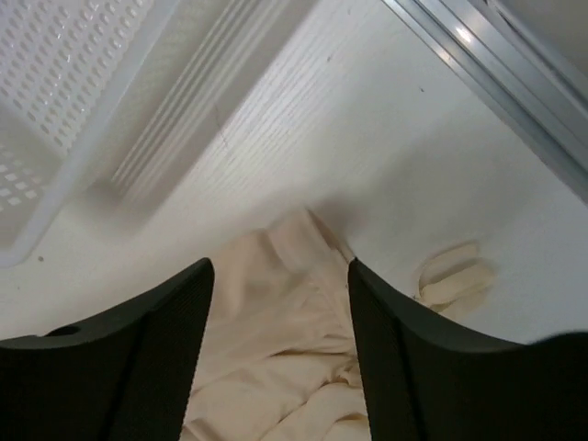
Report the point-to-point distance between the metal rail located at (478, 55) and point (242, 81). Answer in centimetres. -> 17.0cm
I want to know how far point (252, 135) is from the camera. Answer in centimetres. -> 29.0cm
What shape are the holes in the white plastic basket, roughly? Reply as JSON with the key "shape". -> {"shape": "square"}
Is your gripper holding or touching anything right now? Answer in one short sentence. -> The fingers are open around part of the beige cloth, and nothing is clearly gripped.
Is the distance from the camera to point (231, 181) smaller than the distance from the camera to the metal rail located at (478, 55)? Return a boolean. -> false
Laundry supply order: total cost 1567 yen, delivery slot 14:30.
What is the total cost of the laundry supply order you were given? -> 1567 yen
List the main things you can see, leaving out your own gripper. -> white basket, beige cloth, metal rail, white surface
